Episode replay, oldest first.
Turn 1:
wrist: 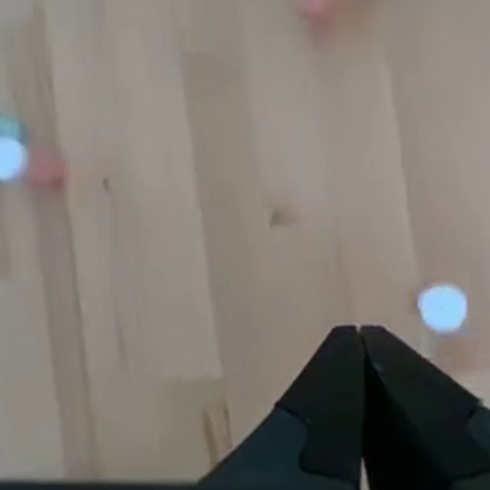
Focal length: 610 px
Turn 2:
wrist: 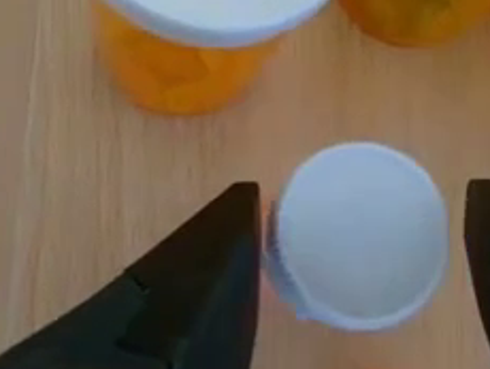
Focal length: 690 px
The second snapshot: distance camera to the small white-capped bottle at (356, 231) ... 9.7 cm.
